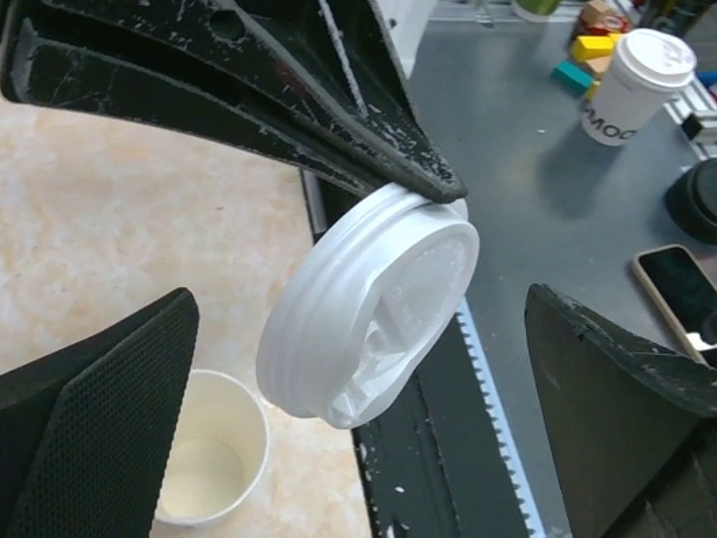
sensor-to-white lid seen at column 660, row 60 distance: 635 millimetres.
the white paper cup seen at column 221, row 443 depth estimate: 446 millimetres.
width across the white lid seen at column 660, row 60: 85 millimetres.
